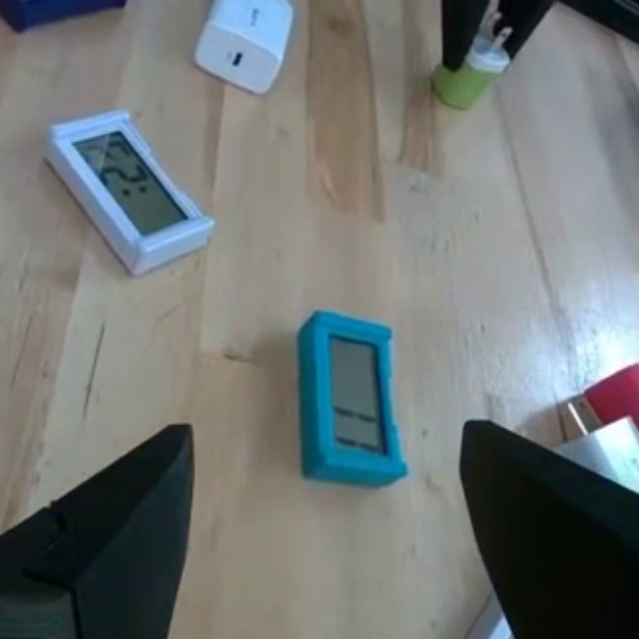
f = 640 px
- Going from the top of the image toward the bottom, which do you get to later: the teal clock at (x=352, y=400) or the white clock at (x=128, y=187)?
- the teal clock
- A mislabeled point sits on the teal clock at (x=352, y=400) although it was supposed to mark the white clock at (x=128, y=187). Is the mistake an offset to the right or left?
- right
- If this photo were flipped vertically, would the white clock at (x=128, y=187) appear on the left or right side of the gripper?
- left
